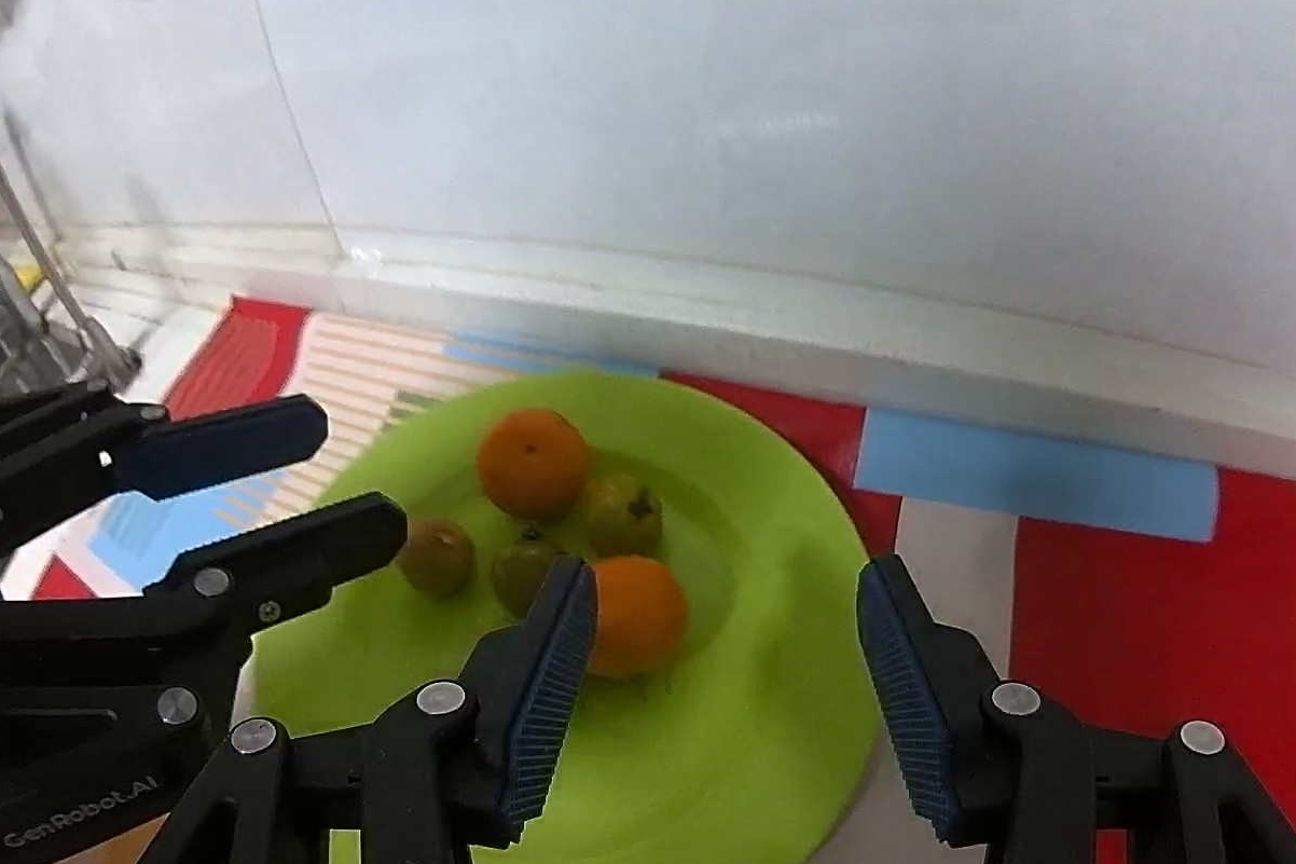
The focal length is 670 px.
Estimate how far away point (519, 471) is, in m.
0.218
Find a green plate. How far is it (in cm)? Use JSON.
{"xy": [702, 777], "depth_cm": 17.0}
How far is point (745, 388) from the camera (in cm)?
26.6
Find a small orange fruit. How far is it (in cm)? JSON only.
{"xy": [534, 461], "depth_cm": 21.9}
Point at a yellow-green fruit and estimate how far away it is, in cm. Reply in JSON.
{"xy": [623, 515], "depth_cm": 21.4}
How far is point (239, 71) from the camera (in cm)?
22.7
